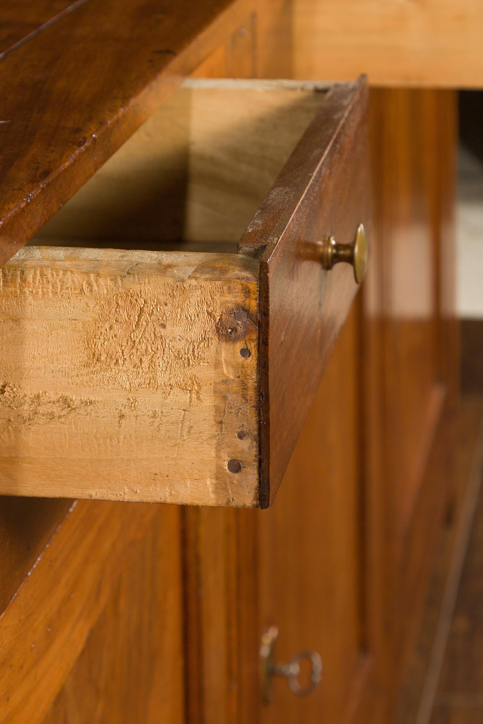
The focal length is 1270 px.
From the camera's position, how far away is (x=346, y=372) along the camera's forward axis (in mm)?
1351

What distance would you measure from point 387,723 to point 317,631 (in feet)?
1.53

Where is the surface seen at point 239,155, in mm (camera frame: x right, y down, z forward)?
(-1, -123, 752)

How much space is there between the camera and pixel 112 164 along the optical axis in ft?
2.50

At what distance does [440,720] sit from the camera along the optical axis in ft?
6.19

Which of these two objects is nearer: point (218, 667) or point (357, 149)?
point (357, 149)

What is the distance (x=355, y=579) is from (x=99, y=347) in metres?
1.05

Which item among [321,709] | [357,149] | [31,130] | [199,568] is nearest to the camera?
[31,130]

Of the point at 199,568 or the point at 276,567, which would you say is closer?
the point at 199,568

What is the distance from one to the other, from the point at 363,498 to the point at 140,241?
76 centimetres

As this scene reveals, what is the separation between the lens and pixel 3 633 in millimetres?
585

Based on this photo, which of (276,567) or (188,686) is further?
(276,567)

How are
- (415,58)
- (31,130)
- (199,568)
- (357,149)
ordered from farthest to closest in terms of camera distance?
(415,58) > (199,568) > (357,149) > (31,130)

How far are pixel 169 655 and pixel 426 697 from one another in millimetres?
1196

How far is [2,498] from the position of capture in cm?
55

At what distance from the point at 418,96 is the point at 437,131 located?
190 millimetres

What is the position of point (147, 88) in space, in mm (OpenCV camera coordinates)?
(-44, -129, 595)

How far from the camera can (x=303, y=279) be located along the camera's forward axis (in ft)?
1.87

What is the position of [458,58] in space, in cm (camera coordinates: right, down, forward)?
(18, -25, 104)

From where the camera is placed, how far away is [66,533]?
0.64 m

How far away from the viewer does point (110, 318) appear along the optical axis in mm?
497

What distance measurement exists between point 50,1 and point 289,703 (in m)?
0.70

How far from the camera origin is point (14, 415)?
20.3 inches
